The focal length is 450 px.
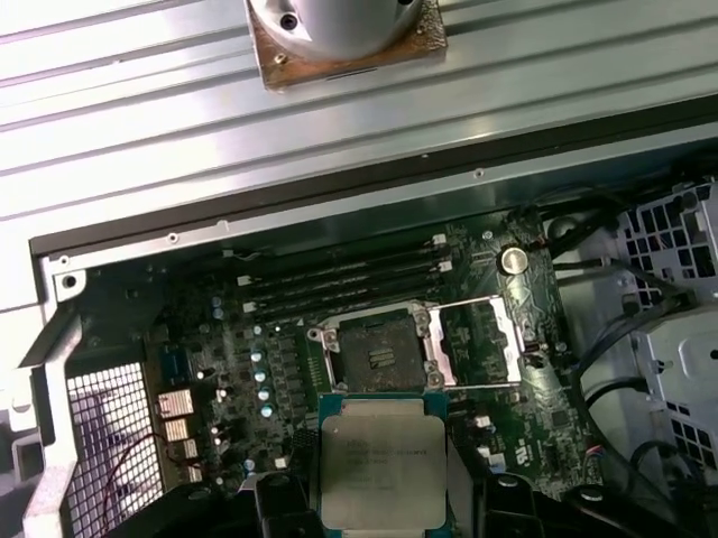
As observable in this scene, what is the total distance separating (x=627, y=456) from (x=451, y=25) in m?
0.378

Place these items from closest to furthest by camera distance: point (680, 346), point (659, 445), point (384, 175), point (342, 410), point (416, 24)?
point (342, 410)
point (384, 175)
point (680, 346)
point (659, 445)
point (416, 24)

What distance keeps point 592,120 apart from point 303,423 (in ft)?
0.880

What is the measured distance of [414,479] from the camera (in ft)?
0.492

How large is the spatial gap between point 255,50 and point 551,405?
36.7 cm

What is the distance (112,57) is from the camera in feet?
1.252

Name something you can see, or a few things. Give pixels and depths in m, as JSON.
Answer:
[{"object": "cpu cover", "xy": [477, 342], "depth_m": 0.337}]

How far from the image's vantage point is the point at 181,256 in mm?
272

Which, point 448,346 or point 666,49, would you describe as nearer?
point 448,346

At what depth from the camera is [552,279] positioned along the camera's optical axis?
1.114ft

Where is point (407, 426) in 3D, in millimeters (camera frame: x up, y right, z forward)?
(-52, 17, 151)

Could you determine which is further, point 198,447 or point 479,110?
point 479,110

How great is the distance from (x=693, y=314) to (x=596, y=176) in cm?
10.1

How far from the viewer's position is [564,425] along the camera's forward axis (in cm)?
33.1

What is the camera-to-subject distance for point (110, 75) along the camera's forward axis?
38.1 cm

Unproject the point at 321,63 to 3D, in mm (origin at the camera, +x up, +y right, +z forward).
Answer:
(173, -29, 364)

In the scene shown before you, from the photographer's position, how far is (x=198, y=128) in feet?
1.233

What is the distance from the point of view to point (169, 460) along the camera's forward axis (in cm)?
31.0
